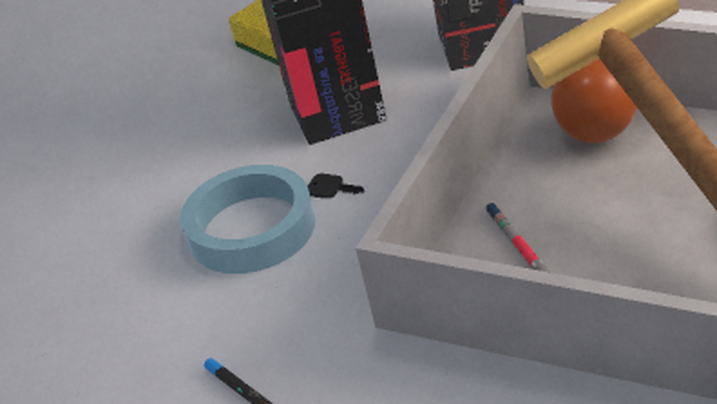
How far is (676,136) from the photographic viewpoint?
2.659 feet

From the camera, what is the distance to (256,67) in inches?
44.76

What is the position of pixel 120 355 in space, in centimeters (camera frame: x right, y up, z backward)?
(-16.6, -10.8, -88.1)

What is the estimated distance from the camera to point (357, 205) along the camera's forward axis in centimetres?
96.2

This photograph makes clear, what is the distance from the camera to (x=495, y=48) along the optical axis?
0.959 meters

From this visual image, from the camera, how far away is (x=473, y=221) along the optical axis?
0.918 metres

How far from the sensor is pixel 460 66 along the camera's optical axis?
1077 mm

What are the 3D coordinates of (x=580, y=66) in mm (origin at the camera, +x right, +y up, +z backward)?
(154, 95, -856)

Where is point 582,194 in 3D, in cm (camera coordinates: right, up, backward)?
(16.8, 0.6, -91.9)

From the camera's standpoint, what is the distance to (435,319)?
0.821 meters

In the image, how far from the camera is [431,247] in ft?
2.947

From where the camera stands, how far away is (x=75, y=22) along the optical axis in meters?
1.256
